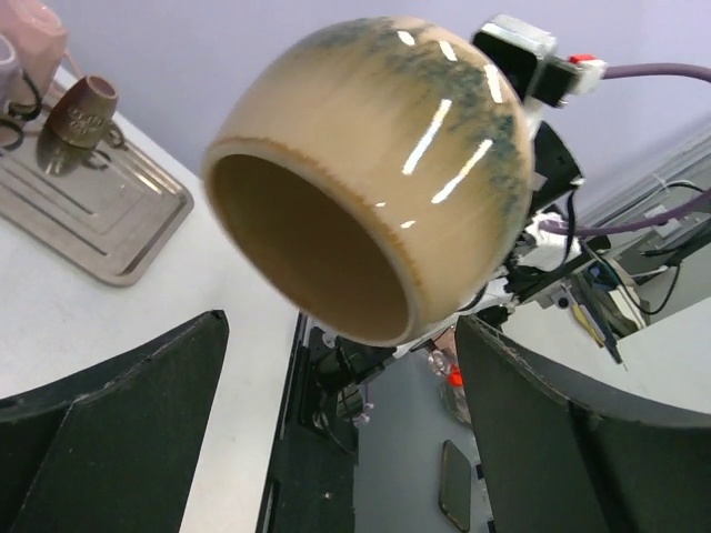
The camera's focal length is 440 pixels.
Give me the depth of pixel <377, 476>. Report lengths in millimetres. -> ~688 mm
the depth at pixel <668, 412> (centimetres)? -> ~6.7 cm
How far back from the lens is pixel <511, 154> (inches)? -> ~4.7 in
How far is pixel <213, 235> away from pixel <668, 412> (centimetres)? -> ~71.6 cm
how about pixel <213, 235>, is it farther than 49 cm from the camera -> Yep
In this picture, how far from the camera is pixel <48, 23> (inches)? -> ~20.9 in
